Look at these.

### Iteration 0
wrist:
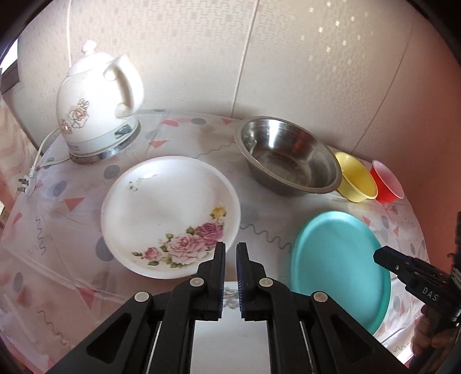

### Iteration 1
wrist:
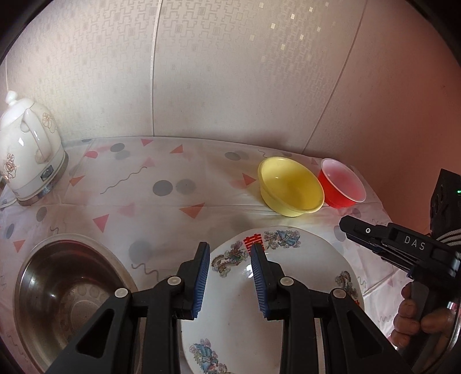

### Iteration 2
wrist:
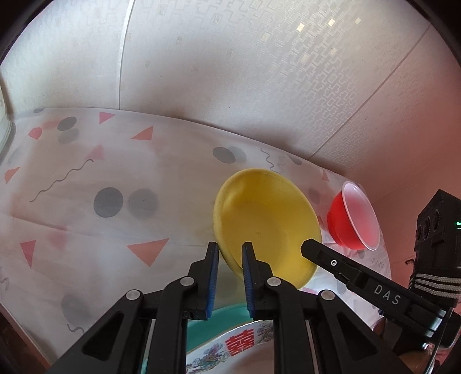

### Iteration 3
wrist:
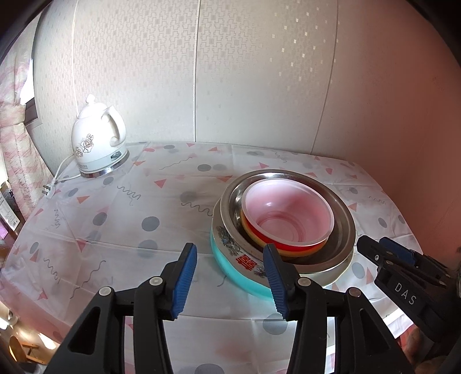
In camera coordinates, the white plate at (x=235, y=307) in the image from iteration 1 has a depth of 15.1cm.
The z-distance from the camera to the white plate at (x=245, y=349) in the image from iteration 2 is 8.8cm.
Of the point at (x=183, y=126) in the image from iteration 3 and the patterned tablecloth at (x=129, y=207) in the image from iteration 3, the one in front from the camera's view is the patterned tablecloth at (x=129, y=207) in the image from iteration 3.
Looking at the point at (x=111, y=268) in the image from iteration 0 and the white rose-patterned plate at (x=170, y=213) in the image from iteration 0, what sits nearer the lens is the point at (x=111, y=268) in the image from iteration 0.
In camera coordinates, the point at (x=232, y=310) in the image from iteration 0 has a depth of 14.5cm.
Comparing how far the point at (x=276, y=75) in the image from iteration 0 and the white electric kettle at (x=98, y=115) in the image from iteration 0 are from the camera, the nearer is the white electric kettle at (x=98, y=115) in the image from iteration 0.
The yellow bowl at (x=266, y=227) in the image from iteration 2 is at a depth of 18.2cm.
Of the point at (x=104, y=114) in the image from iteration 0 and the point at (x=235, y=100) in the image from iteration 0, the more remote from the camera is the point at (x=235, y=100) in the image from iteration 0.
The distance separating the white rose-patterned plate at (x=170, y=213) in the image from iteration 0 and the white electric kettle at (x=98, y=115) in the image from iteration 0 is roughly 17.6cm.
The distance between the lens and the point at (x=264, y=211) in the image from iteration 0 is 22.0cm.
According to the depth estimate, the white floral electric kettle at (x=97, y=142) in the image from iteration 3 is 29.4cm from the camera.
